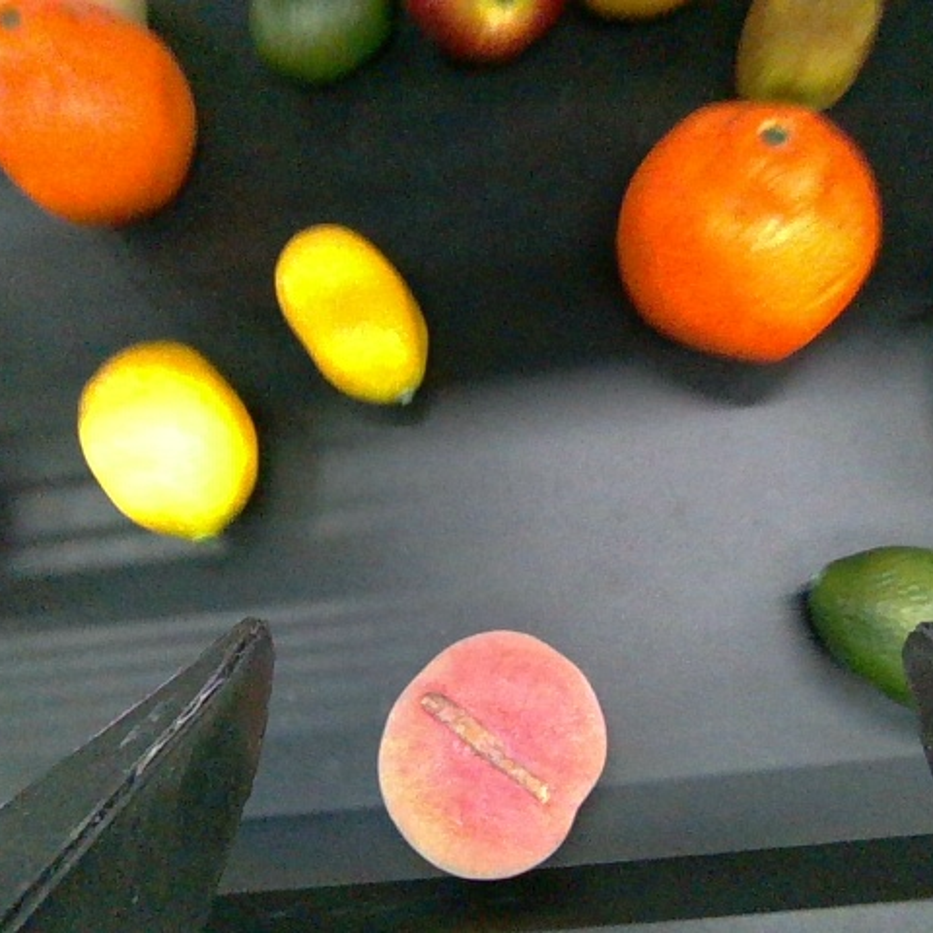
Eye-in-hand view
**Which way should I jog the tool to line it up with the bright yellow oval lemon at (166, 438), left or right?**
Left

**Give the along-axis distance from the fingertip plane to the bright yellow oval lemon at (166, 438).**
18 centimeters

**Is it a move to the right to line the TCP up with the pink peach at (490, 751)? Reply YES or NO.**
NO

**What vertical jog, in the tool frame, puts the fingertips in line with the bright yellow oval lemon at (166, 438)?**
Down: 6 centimeters

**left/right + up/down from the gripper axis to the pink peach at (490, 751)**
Left: 2 centimeters and down: 13 centimeters

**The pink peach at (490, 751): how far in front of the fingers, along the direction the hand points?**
10 centimeters

